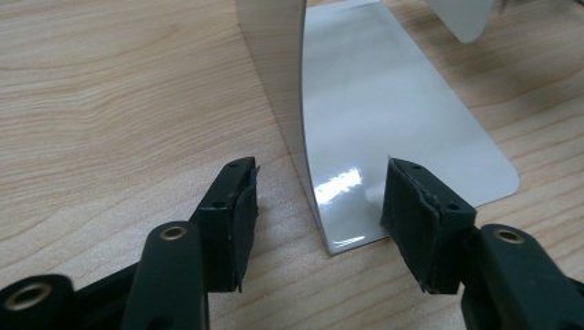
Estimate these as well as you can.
<question>What depth does the camera see point [26, 83] at?</question>
<answer>about 0.141 meters</answer>
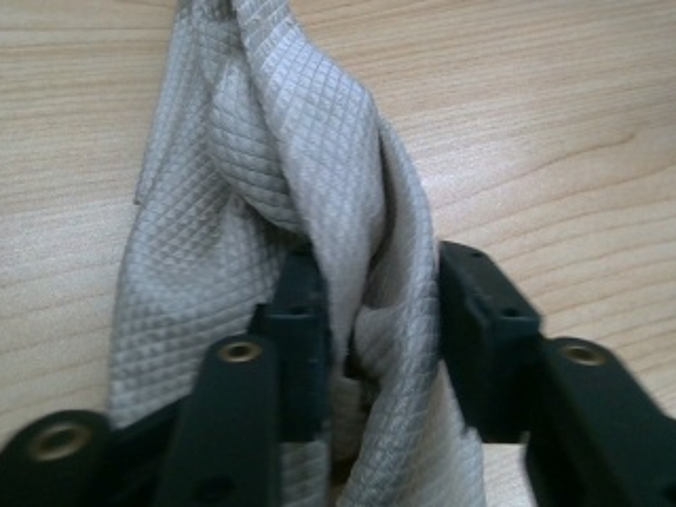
<question>What depth does the camera see point [516, 66] at?</question>
<answer>about 0.178 meters</answer>
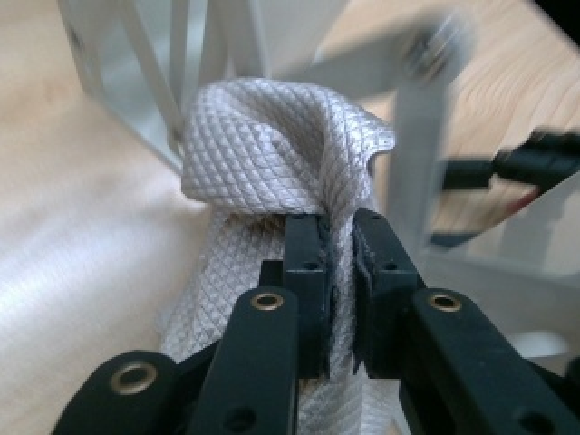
<question>What depth does the camera see point [238, 318] at?</question>
<answer>about 0.066 meters</answer>
